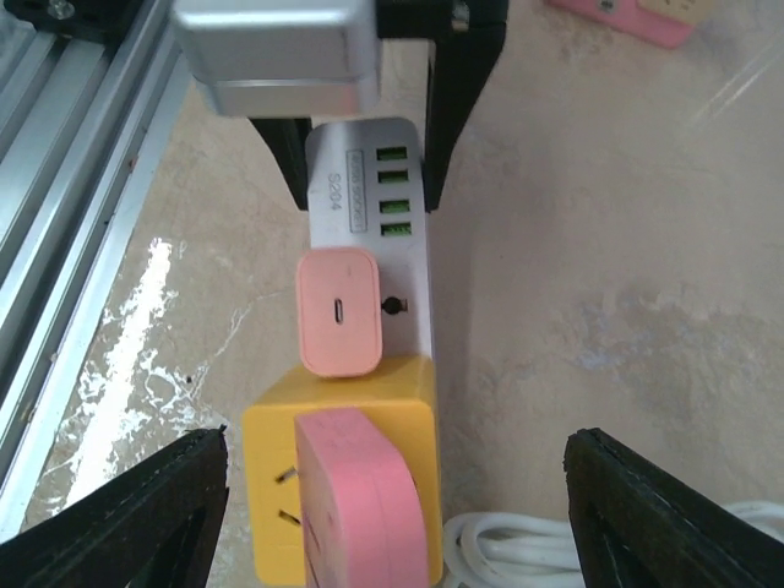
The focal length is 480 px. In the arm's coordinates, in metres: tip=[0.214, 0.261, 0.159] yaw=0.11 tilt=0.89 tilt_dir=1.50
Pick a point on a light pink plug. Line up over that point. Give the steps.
Light pink plug: at (341, 312)
Where the gripper would land: (393, 458)
Error right in the picture: about -0.008 m
Error up in the picture: about 0.048 m
Picture right, in the arm's axes = (cos(yaw), sin(yaw)) = (cos(0.11), sin(0.11)) = (0.994, 0.110)
Picture up, in the arm's axes = (-sin(yaw), cos(yaw)) = (-0.110, 0.994)
Move = error right * picture right + error up * picture up = -0.008 * (0.994, 0.110) + 0.048 * (-0.110, 0.994) = (-0.013, 0.047) m
New position = tip + move = (0.214, 0.261) + (-0.013, 0.047) = (0.201, 0.308) m
Distance to move = sqrt((-0.013)^2 + 0.047^2) = 0.049 m
Lined up to begin with (within 0.02 m)? 0.049 >= 0.02, so no
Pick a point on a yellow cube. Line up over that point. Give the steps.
Yellow cube: at (404, 392)
Where the gripper would land: (393, 458)
Error right in the picture: about 0.013 m
Error up in the picture: about 0.023 m
Picture right, in the arm's axes = (cos(yaw), sin(yaw)) = (cos(0.11), sin(0.11)) = (0.994, 0.110)
Picture up, in the arm's axes = (-sin(yaw), cos(yaw)) = (-0.110, 0.994)
Move = error right * picture right + error up * picture up = 0.013 * (0.994, 0.110) + 0.023 * (-0.110, 0.994) = (0.010, 0.024) m
New position = tip + move = (0.214, 0.261) + (0.010, 0.024) = (0.224, 0.285) m
Distance to move = sqrt(0.010^2 + 0.024^2) = 0.026 m
Lined up to begin with (within 0.02 m)? 0.026 >= 0.02, so no
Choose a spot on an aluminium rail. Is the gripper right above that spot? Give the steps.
Aluminium rail: at (74, 184)
Where the gripper would land: (393, 458)
Error right in the picture: about -0.156 m
Error up in the picture: about 0.158 m
Picture right, in the arm's axes = (cos(yaw), sin(yaw)) = (cos(0.11), sin(0.11)) = (0.994, 0.110)
Picture up, in the arm's axes = (-sin(yaw), cos(yaw)) = (-0.110, 0.994)
Move = error right * picture right + error up * picture up = -0.156 * (0.994, 0.110) + 0.158 * (-0.110, 0.994) = (-0.172, 0.140) m
New position = tip + move = (0.214, 0.261) + (-0.172, 0.140) = (0.042, 0.401) m
Distance to move = sqrt((-0.172)^2 + 0.140^2) = 0.222 m
Lined up (within 0.02 m)? 0.222 >= 0.02, so no
